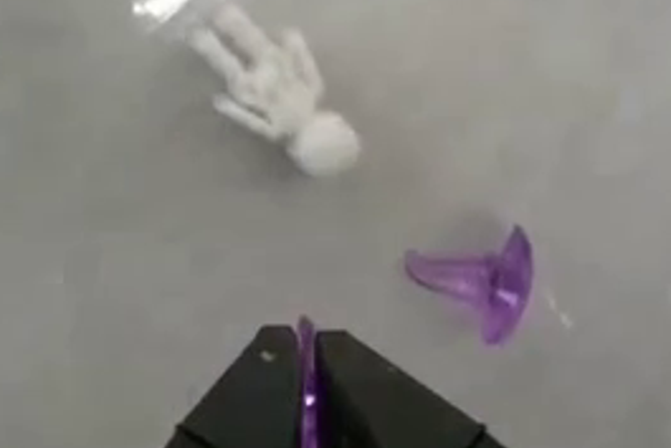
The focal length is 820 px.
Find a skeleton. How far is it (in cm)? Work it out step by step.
Location: (267, 72)
Edge pixels: (223, 7), (315, 176)
Span in the image = √((315 - 223)² + (176 - 7)²) = 192 px
True span ≈ 3.3 cm
Depth = focal length × true span / span in the image = 820 × 3.3 / 192 = 14.1 cm
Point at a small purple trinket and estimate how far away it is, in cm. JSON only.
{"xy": [487, 279], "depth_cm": 16.8}
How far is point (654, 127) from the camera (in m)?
0.168
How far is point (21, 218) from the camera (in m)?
0.144
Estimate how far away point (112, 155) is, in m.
0.144
